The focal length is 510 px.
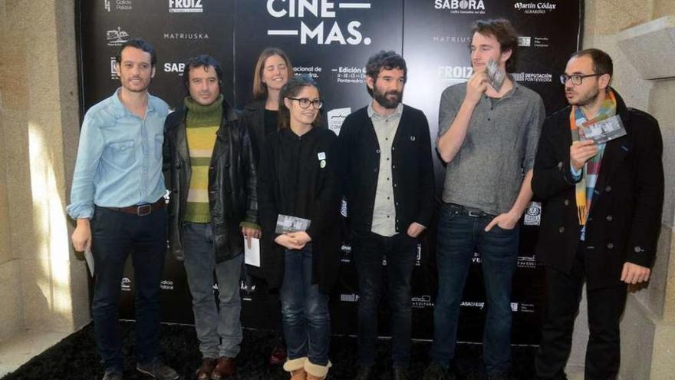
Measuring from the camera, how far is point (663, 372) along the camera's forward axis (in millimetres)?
2654

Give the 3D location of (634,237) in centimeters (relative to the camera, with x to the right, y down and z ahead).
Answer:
(137, 22, 237)

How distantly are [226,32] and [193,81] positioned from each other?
0.97 m

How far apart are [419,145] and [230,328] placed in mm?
1555

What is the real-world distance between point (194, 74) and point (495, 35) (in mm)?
1654

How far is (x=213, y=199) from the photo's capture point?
112 inches

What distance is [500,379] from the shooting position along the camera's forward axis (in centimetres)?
294

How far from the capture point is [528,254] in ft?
12.0

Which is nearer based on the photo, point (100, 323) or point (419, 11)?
point (100, 323)

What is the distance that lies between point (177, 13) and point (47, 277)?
7.07ft

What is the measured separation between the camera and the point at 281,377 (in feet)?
10.4

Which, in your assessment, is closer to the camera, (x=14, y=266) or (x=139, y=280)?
(x=139, y=280)

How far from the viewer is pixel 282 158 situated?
2.75 meters

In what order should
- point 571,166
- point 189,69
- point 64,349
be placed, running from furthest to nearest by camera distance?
point 64,349 → point 189,69 → point 571,166

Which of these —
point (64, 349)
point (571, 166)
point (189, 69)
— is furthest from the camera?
point (64, 349)

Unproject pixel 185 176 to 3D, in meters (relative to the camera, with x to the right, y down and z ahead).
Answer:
(-0.85, -0.08, 2.87)

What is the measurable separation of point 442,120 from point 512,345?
1.84 meters

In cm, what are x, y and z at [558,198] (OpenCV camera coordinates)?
(110, 4, 257)

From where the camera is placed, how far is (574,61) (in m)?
2.43

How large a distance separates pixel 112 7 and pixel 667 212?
3.78 meters

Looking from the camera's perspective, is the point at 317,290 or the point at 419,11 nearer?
the point at 317,290

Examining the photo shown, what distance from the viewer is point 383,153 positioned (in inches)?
113

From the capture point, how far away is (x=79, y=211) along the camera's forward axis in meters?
2.77
